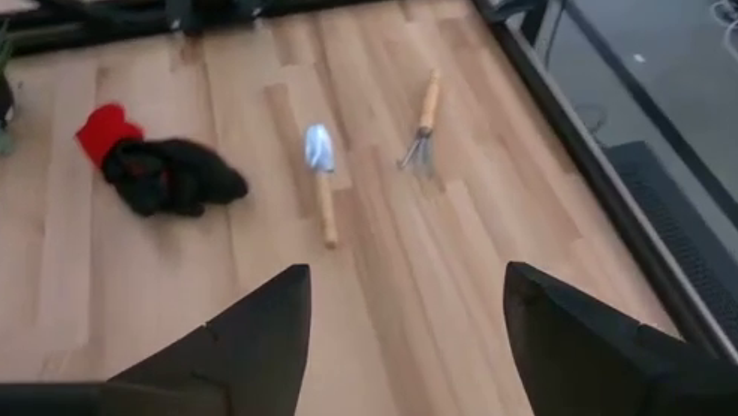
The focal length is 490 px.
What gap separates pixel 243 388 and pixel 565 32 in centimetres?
226.2

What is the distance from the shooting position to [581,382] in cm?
7.5

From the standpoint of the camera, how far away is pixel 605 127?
173.7cm

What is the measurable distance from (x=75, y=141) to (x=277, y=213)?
0.850 feet

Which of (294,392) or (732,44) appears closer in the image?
(294,392)

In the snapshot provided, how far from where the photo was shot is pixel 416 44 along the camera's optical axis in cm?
65.6

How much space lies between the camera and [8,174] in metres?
0.524

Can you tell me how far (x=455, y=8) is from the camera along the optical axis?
0.703 metres

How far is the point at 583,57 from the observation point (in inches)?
76.20

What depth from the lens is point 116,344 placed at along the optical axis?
0.431 m

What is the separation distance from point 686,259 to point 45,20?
93.9 centimetres

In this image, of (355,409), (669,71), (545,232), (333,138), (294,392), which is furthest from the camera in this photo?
(669,71)

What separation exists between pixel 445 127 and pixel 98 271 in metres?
0.404

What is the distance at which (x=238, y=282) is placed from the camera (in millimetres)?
466

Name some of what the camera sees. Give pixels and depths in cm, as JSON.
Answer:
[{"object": "wooden-handled trowel", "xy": [322, 174], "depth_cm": 52.3}, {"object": "small rake", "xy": [424, 123], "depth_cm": 56.2}]

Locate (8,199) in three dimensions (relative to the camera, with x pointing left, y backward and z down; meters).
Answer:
(0.383, -0.507, -0.009)

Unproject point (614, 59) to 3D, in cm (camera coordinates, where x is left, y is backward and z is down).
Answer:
(-98.8, -193.6, -60.0)

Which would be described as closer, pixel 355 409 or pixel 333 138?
pixel 355 409
